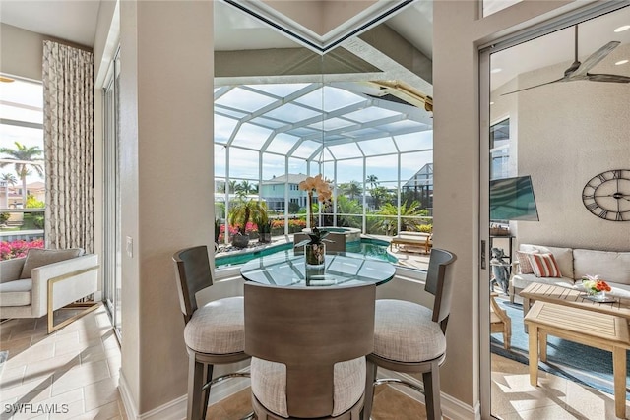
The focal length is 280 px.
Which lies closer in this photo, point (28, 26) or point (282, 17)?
point (282, 17)

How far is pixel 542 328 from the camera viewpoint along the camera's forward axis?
159 centimetres

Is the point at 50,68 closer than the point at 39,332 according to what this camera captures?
No

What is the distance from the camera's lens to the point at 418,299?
80.4 inches

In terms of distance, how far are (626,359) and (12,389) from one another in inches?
148

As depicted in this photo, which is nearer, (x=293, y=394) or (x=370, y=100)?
(x=293, y=394)

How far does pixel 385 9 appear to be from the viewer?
7.29 feet

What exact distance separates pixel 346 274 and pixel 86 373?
2.25 m

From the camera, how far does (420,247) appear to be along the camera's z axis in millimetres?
2092

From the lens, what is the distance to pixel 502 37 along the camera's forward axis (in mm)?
1633

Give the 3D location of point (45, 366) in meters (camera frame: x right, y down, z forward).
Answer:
(-2.22, 1.29, 2.33)

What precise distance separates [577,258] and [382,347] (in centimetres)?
113

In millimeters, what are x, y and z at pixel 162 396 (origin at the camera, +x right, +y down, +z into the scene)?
(-917, 1127, 1707)

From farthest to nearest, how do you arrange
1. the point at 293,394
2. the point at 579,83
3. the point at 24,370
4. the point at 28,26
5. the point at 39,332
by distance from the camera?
the point at 28,26
the point at 39,332
the point at 24,370
the point at 579,83
the point at 293,394

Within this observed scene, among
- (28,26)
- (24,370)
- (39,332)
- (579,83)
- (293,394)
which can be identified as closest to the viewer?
(293,394)

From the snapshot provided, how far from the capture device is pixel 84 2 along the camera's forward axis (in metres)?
3.11

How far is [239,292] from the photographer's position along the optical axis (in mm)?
2170

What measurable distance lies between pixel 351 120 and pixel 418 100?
2.74 ft

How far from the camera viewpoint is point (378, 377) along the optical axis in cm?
230

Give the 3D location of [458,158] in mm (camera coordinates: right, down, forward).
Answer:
(889, -318, 1758)

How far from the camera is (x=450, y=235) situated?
1811 millimetres

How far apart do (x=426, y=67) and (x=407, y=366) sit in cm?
191

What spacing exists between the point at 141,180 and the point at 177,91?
0.60 m
